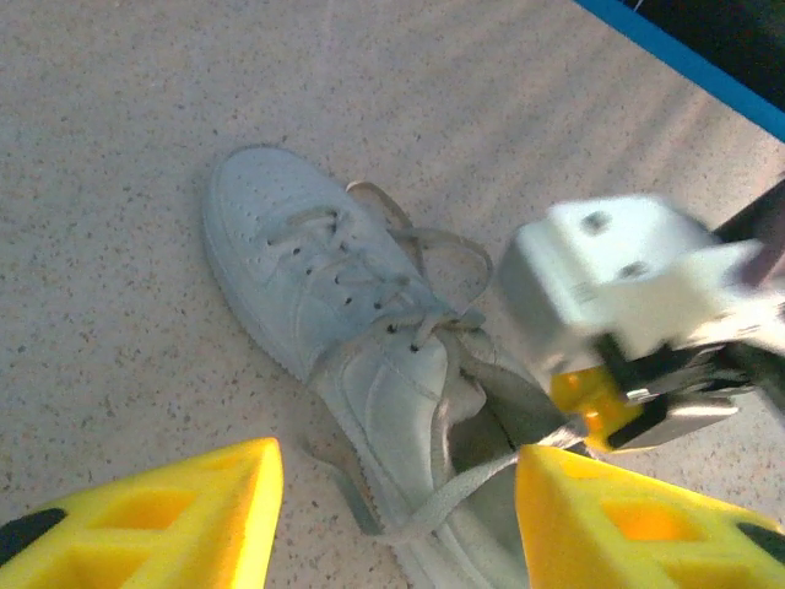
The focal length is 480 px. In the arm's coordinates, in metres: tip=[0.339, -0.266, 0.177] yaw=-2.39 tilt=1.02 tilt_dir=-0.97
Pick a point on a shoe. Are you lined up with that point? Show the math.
Shoe: at (434, 408)
Spot straight below the gripper: (321, 529)
Gap right in the picture ≈ 0.027 m
Gap up in the picture ≈ 0.031 m
Picture right, in the arm's axes = (cos(yaw), sin(yaw)) = (cos(-2.39), sin(-2.39)) = (-0.731, -0.683)
Picture up, in the arm's axes = (-sin(yaw), cos(yaw)) = (0.683, -0.731)
Move = gap right · picture right + gap up · picture up = 0.027 · (-0.731, -0.683) + 0.031 · (0.683, -0.731) = (0.001, -0.041) m
Target = tip + move = (0.339, -0.266) + (0.001, -0.041) = (0.340, -0.307) m
Length of the move = √(0.001² + (-0.041)²) = 0.041 m
Lined up (within 0.02 m)? 0.041 ≥ 0.02, so no
